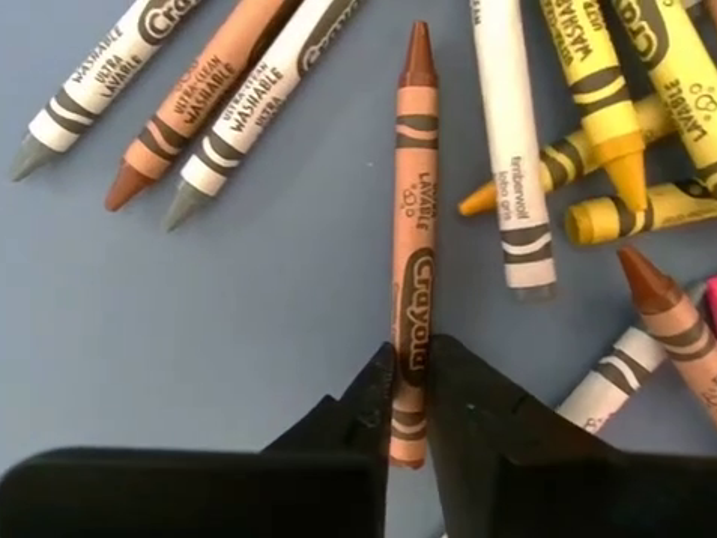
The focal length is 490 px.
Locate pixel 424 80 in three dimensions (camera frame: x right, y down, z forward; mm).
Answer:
(12, -35, 91)

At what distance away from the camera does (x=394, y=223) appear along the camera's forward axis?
0.096 meters

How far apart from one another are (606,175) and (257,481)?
0.090m

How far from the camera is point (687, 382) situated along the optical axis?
0.097 m

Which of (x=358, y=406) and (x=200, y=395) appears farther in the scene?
(x=200, y=395)

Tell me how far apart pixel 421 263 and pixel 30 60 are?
9.4 centimetres

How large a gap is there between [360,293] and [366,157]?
0.028 m

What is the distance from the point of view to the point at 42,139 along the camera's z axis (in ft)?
0.325

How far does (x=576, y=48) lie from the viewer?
0.085 meters

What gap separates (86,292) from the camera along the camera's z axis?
10.8 centimetres

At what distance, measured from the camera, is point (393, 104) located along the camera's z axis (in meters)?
0.097

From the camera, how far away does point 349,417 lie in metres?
0.067

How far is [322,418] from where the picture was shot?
0.067 meters

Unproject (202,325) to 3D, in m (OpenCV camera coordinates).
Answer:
(-0.034, 0.012, 0.106)

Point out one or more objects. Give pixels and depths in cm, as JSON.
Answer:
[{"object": "brown crayon", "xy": [411, 224], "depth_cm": 9.4}]

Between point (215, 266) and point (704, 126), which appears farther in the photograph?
point (215, 266)

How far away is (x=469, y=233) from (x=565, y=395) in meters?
0.039
